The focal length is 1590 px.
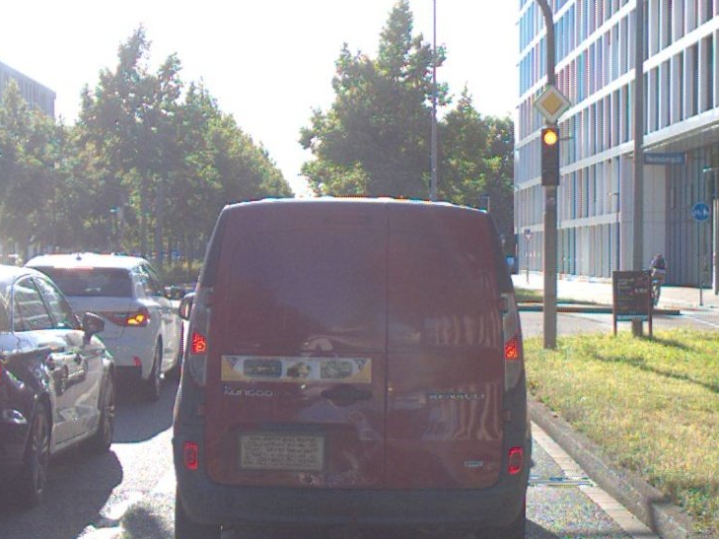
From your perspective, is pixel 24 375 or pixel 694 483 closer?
pixel 24 375

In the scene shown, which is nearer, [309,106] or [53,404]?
[53,404]

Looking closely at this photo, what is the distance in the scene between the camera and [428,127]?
66.0m

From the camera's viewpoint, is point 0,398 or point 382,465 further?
point 0,398

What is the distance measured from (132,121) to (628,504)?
5896cm

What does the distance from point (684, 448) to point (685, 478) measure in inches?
55.7

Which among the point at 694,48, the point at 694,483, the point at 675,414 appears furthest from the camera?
the point at 694,48

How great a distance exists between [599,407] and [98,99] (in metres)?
57.1

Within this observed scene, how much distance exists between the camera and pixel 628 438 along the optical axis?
12.1 meters

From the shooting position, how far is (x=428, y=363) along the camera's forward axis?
7.48 m

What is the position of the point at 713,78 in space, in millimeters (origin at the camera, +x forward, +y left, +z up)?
(62366, -13932, 7175)

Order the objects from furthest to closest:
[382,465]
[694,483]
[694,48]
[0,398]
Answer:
[694,48] > [694,483] > [0,398] > [382,465]

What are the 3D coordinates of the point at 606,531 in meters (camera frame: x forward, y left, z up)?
(9.16, -1.42, -1.44)

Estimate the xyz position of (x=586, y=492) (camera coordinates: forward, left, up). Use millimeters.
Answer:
(10777, -1533, -1440)

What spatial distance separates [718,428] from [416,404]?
580 cm

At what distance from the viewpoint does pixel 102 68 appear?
69.4m

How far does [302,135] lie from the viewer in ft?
228

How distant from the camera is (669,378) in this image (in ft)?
59.4

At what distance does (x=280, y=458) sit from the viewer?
7.53 m

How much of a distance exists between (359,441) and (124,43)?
210ft

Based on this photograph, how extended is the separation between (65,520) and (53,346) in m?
1.30

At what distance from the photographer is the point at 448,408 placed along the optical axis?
7.51m

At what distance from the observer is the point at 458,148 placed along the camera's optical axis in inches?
2718
